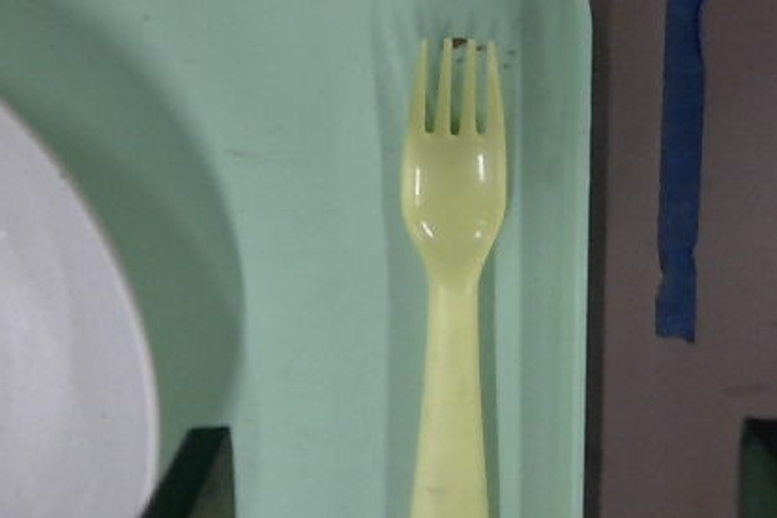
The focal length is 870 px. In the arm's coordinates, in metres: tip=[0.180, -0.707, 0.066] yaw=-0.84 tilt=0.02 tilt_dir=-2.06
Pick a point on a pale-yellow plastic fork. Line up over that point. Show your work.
Pale-yellow plastic fork: pixel (454, 171)
Spot straight below the gripper: (466, 341)
Gap right in the picture ≈ -0.002 m
Gap up in the picture ≈ 0.044 m
Picture right, in the arm's axes = (cos(yaw), sin(yaw)) = (cos(-0.84), sin(-0.84)) = (0.667, -0.745)
Picture up, in the arm's axes = (-sin(yaw), cos(yaw)) = (0.745, 0.667)
Move = gap right · picture right + gap up · picture up = -0.002 · (0.667, -0.745) + 0.044 · (0.745, 0.667) = (0.031, 0.031) m
Goal = tip + move = (0.180, -0.707) + (0.031, 0.031) = (0.211, -0.676) m
Distance to move = √(0.031² + 0.031²) = 0.044 m
Lined up before the move (within 0.02 m)? 0.044 ≥ 0.02, so no
